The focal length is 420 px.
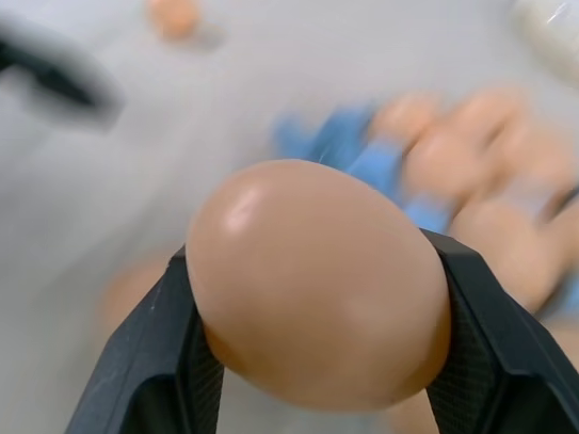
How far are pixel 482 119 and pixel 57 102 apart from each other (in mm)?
227

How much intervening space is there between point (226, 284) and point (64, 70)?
0.611 ft

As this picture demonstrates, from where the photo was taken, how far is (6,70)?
0.651 feet

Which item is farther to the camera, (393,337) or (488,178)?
(488,178)

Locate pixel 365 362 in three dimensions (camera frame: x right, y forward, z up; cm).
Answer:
(1.1, 6.3, -2.2)

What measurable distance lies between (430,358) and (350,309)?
0.055 ft

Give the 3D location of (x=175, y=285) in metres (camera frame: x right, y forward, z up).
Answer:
(-0.019, 0.071, -0.011)

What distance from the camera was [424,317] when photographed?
2.61 inches

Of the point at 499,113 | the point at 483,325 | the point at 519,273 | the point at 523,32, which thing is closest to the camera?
the point at 483,325

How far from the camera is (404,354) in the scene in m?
0.07

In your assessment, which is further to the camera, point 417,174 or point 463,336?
point 417,174

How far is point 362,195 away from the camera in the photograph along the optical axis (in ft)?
0.25

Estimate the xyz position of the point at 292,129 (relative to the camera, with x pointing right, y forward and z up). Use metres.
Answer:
(0.002, 0.241, 0.051)

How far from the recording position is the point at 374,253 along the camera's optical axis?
6.7 centimetres

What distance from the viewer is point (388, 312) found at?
6.4 cm

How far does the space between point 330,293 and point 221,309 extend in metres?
0.02

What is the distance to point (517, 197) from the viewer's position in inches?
7.17

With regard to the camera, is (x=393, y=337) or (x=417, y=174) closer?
(x=393, y=337)

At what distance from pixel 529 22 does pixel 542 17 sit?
0.01 metres

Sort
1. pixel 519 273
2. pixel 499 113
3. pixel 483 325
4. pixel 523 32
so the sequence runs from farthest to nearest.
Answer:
pixel 523 32 → pixel 499 113 → pixel 519 273 → pixel 483 325

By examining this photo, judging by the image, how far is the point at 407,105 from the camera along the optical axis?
0.765 ft

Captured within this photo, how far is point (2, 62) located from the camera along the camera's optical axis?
196mm

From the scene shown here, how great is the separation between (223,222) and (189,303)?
1.4 centimetres
